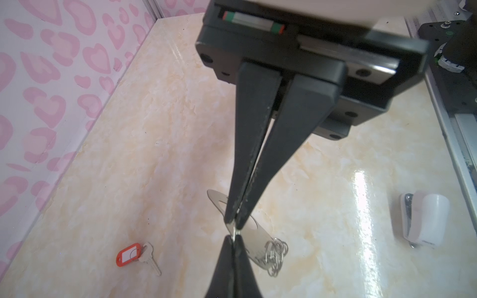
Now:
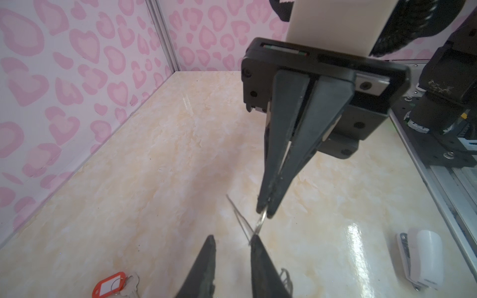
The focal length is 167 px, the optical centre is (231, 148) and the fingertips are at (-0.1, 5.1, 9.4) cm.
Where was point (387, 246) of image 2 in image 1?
[389, 207]
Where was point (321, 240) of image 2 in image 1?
[321, 205]
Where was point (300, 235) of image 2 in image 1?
[300, 201]
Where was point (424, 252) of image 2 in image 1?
[427, 216]
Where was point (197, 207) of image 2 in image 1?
[198, 179]
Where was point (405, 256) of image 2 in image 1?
[406, 217]
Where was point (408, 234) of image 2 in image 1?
[413, 195]
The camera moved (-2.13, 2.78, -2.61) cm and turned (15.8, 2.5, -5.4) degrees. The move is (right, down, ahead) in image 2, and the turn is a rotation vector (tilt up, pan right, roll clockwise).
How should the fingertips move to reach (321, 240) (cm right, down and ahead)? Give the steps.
In image 1: (321, 205)
Lens distortion: small
Without the rotation = (321, 205) rotated by (-15.8, -2.5, 5.4) degrees = (316, 271)
Disparity in y = 271 - 240 = 31 px
Pixels from centre = 271 - 148 = 123 px
Depth = (focal length * move down - pixels from centre * move ahead) / disparity = (167 * 2.78 - 123 * (-2.61)) / 31 = (464.26 - (-321.03)) / 31 = 785.29 / 31 = 25.3 cm
Right of the camera ≈ 13.6 cm
Down from the camera ≈ 13.0 cm
From the fingertips = (right, down, depth) - fingertips = (13.6, 13.0, 25.3) - (-0.1, 5.1, 9.4) = (13.7, 7.9, 15.9) cm
Between the fingers? no
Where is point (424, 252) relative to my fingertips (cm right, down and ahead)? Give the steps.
In image 1: (427, 216)
Lens distortion: small
Without the rotation = (427, 216) rotated by (-15.8, -2.5, 5.4) degrees = (434, 294)
Disparity in y = 294 - 252 = 42 px
Pixels from centre = 294 - 148 = 146 px
Depth = (focal length * move down - pixels from centre * move ahead) / disparity = (167 * 2.78 - 146 * (-2.61)) / 42 = (464.26 - (-381.06)) / 42 = 845.32 / 42 = 20.1 cm
Right of the camera ≈ 23.2 cm
Down from the camera ≈ 11.7 cm
From the fingertips = (right, down, depth) - fingertips = (23.2, 11.7, 20.1) - (-0.1, 5.1, 9.4) = (23.3, 6.6, 10.7) cm
Between the fingers? no
